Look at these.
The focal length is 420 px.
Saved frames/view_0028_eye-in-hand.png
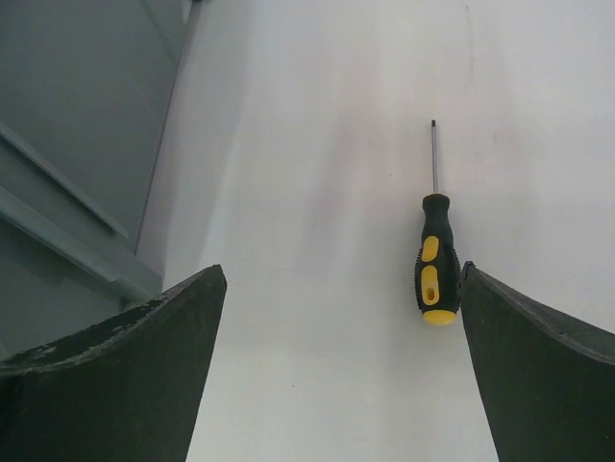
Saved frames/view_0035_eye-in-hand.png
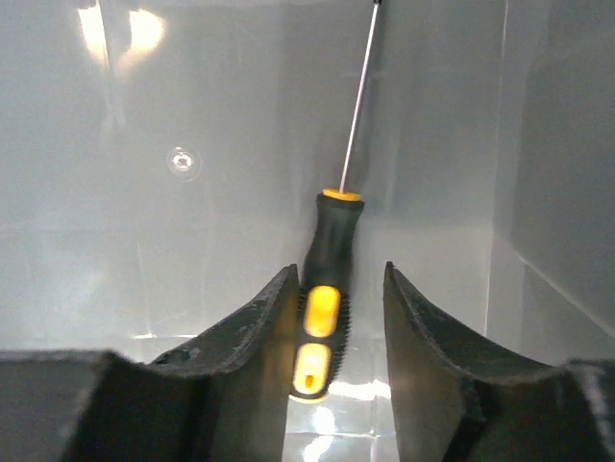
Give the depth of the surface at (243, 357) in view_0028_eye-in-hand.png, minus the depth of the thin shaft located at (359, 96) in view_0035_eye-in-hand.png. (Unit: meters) 0.089
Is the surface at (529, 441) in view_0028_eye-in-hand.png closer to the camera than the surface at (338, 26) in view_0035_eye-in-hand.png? Yes.
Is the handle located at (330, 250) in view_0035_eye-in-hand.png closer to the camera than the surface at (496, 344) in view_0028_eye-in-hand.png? No.
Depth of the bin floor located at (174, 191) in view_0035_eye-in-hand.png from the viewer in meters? 0.173
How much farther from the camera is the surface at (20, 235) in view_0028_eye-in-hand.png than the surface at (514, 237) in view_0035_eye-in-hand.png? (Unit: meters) 0.033
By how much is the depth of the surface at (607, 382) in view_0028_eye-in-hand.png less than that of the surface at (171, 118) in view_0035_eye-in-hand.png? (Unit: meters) 0.104
